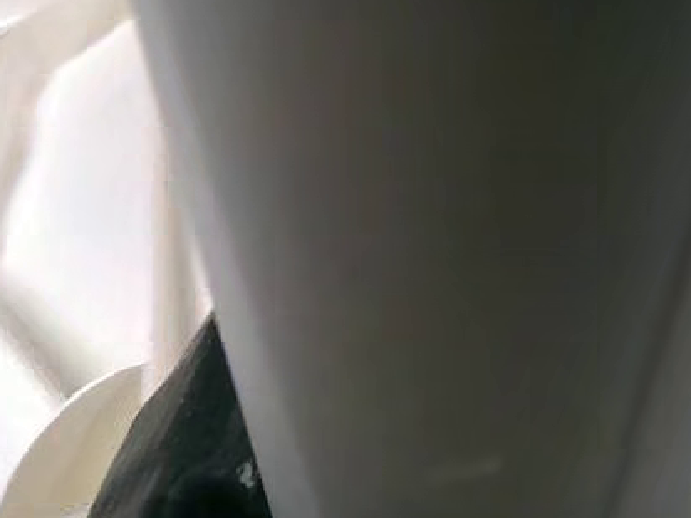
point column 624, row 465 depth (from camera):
6.1 cm.
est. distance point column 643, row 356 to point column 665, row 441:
0.9 cm.
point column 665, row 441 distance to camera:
6.1 cm.
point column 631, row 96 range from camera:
5.0 cm.
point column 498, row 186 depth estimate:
5.1 cm.
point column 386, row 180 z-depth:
5.3 cm.
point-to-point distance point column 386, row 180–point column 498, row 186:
0.9 cm.
